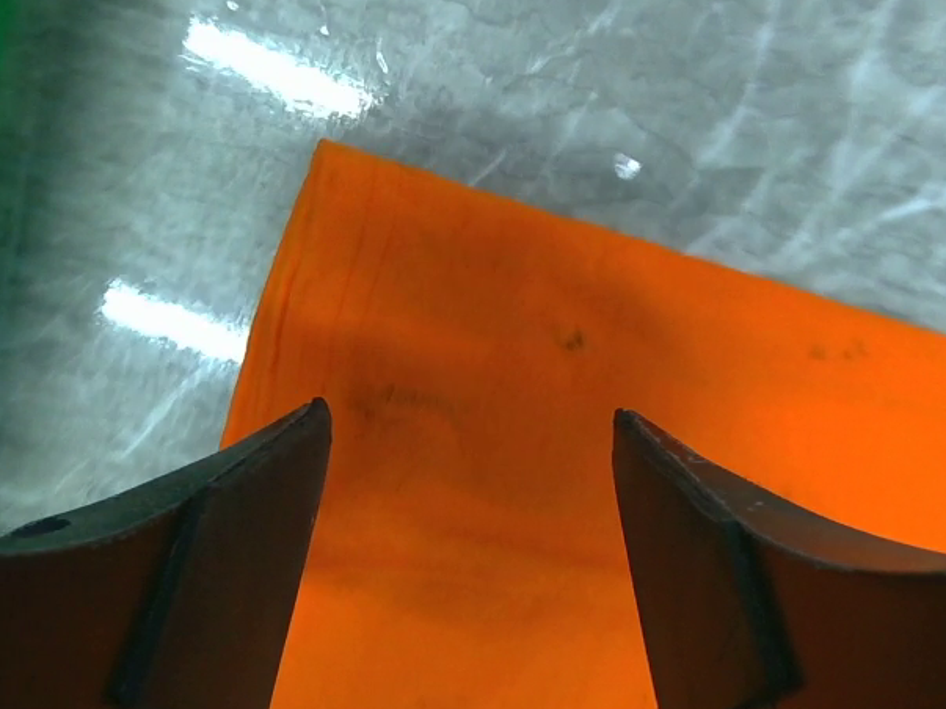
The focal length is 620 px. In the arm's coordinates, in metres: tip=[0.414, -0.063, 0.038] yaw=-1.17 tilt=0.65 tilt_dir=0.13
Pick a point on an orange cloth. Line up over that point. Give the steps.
Orange cloth: pixel (473, 328)
Where the gripper would land: (454, 385)
Gap right in the picture ≈ 0.005 m
Gap up in the picture ≈ 0.016 m
Picture right, in the arm's axes = (cos(yaw), sin(yaw)) = (cos(-1.17), sin(-1.17)) = (0.390, -0.921)
Picture up, in the arm's axes = (-sin(yaw), cos(yaw)) = (0.921, 0.390)
Move = gap right · picture right + gap up · picture up = 0.005 · (0.390, -0.921) + 0.016 · (0.921, 0.390) = (0.017, 0.002) m
Goal = tip + move = (0.414, -0.063) + (0.017, 0.002) = (0.431, -0.061) m
Distance to move = √(0.017² + 0.002²) = 0.017 m
Lined up before moving (within 0.02 m)? 0.017 < 0.02, so yes
